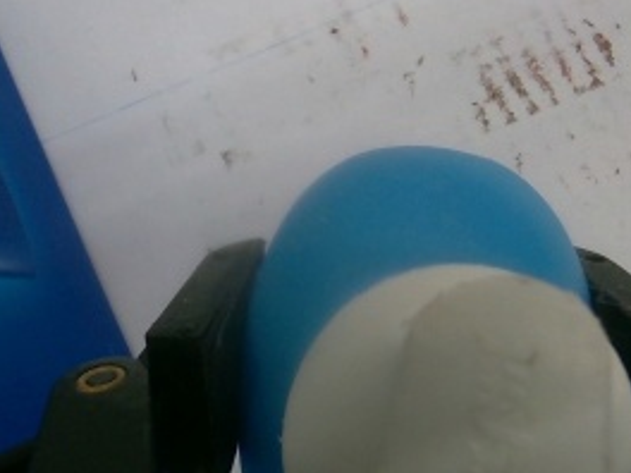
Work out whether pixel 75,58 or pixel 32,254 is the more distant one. pixel 75,58
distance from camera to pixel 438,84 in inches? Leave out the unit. 9.3
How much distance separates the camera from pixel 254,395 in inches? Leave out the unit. 3.2
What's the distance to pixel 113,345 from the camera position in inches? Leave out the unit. 8.9
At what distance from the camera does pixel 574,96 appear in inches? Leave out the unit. 9.1
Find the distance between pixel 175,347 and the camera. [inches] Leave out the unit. 2.8
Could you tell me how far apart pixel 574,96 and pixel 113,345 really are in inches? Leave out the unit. 9.2
